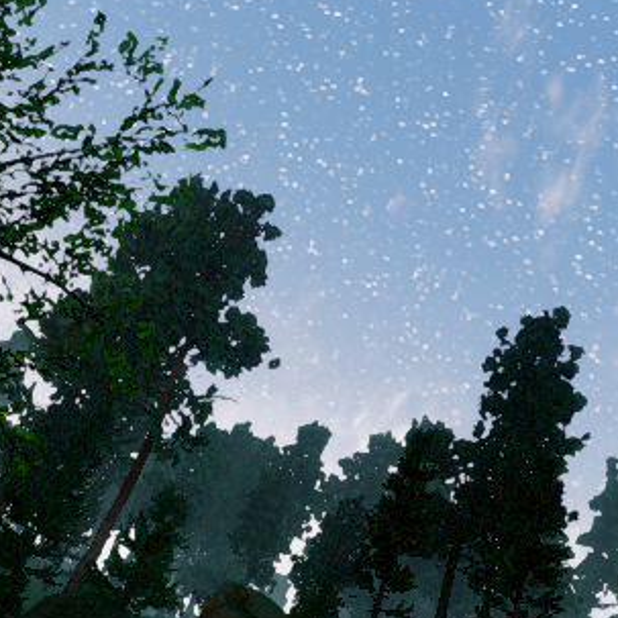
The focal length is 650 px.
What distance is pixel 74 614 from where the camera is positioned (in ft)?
194

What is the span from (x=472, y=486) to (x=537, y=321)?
20.9 metres

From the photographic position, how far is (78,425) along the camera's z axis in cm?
6792

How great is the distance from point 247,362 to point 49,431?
23.9 m

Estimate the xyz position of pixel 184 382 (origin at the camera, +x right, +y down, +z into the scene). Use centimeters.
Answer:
(-1404, 826, 7014)

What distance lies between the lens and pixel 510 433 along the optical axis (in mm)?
64620

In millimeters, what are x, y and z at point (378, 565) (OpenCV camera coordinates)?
(4403, 17445, 43711)

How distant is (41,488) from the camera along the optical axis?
63270mm

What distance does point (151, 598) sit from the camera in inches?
2225

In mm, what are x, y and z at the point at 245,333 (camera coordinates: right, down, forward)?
(-7537, 2990, 72894)

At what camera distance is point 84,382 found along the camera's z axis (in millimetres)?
72755

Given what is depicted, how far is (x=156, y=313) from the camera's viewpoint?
67.7 metres

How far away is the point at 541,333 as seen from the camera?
2875 inches

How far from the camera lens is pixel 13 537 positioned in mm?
37223
